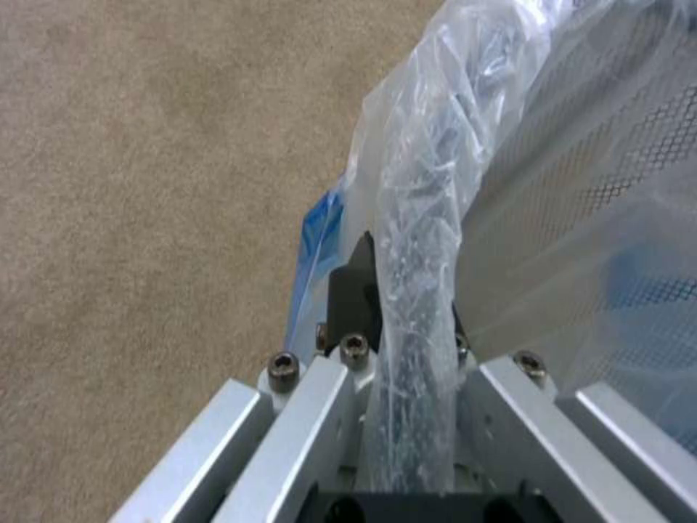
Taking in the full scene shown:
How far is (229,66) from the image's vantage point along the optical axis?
440mm

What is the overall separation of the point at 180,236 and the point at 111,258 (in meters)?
0.066

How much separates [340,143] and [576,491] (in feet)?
1.350

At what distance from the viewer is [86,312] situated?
329 mm

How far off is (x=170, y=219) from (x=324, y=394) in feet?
1.142

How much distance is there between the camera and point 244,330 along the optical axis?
0.356m

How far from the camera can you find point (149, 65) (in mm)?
416

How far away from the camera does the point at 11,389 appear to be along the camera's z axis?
29.9 centimetres

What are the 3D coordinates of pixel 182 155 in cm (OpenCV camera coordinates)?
(-18.9, -9.1, 39.4)

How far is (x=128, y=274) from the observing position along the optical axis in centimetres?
34.6

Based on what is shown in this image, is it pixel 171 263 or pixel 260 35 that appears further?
pixel 260 35

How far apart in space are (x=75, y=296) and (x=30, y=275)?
4.2cm

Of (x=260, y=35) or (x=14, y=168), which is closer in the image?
(x=14, y=168)

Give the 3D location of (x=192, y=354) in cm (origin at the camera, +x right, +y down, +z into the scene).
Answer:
(-15.3, 6.5, 33.9)

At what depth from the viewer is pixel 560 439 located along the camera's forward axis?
6.9 centimetres

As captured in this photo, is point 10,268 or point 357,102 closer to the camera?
point 10,268

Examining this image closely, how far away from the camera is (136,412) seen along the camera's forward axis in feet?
1.034
